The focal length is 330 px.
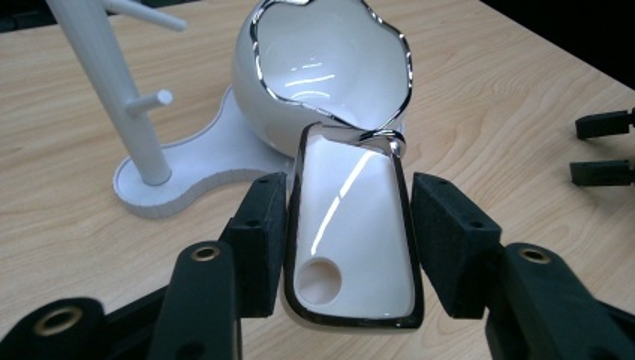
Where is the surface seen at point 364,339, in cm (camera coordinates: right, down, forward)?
(3.4, 11.6, 23.5)

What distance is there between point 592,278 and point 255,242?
0.34 metres

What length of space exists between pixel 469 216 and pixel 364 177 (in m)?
0.05

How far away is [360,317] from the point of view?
0.273ft

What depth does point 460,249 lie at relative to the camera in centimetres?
7.4

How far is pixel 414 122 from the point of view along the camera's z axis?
1.270 ft

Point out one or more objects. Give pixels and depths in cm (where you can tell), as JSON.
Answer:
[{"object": "white chrome-rimmed cup", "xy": [352, 242], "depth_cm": 9.5}, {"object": "white bowl", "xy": [330, 68]}]

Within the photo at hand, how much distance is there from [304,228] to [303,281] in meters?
0.01

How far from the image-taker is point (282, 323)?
238mm

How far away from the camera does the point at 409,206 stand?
0.370 ft

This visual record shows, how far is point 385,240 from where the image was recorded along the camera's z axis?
96 mm

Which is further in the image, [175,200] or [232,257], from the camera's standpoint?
[175,200]

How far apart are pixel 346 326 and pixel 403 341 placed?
18.4 cm

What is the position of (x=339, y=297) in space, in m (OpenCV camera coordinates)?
(0.006, 0.031, 0.086)

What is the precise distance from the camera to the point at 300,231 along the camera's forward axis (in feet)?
0.32

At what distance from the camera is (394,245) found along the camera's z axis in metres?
0.10

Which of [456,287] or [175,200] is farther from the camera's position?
[175,200]

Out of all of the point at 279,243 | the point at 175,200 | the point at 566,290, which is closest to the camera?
the point at 566,290
